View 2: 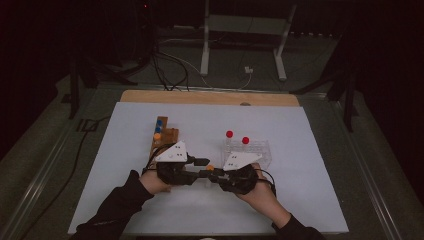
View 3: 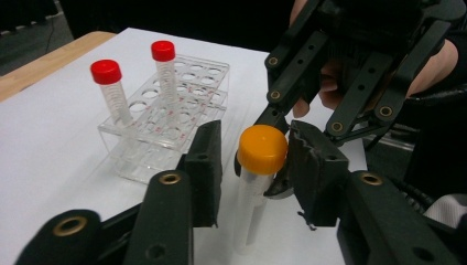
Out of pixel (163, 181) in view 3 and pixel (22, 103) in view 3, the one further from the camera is pixel (22, 103) in view 3.
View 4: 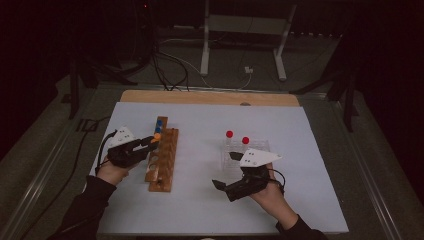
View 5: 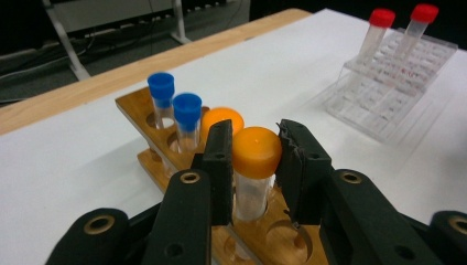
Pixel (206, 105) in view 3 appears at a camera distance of 250 mm.
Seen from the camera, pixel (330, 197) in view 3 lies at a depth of 73 mm.
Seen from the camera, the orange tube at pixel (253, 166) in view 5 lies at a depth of 86 mm.
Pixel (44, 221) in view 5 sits 208 mm from the camera.
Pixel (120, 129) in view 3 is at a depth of 212 mm.
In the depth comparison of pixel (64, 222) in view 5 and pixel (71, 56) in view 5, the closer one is pixel (64, 222) in view 5.
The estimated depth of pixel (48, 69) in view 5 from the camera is 1553 mm.
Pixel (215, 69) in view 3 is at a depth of 305 mm.
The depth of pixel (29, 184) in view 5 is 233 mm.
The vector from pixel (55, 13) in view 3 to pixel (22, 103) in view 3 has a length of 2443 mm.
